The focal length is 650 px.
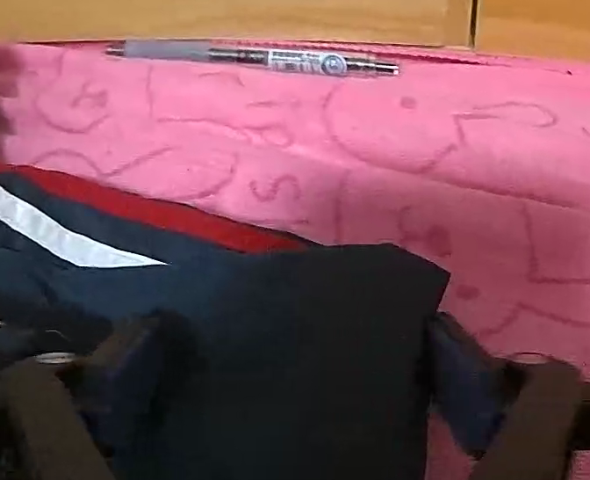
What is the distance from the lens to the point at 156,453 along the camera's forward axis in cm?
11.9

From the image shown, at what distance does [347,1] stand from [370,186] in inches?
4.01

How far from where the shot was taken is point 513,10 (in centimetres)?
25.3

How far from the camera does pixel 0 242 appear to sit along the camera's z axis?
174mm

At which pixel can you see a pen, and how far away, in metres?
[254, 57], 0.274 metres

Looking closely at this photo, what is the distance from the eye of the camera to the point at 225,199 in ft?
0.669

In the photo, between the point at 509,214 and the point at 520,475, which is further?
the point at 509,214

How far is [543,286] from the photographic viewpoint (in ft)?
0.570

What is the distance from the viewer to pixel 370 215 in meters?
0.196

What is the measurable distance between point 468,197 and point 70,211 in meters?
0.119

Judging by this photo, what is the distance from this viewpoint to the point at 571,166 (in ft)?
0.689

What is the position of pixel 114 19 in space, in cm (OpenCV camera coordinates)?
(-8.3, -10.0, 28.3)

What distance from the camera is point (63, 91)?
25.7 cm

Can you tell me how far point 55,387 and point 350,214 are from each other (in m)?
0.125

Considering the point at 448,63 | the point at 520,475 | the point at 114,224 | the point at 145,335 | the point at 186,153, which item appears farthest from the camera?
the point at 448,63

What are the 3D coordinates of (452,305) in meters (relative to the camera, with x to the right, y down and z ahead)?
(0.042, 0.018, 0.171)

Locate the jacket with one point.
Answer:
(281, 360)

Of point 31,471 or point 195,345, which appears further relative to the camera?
point 195,345
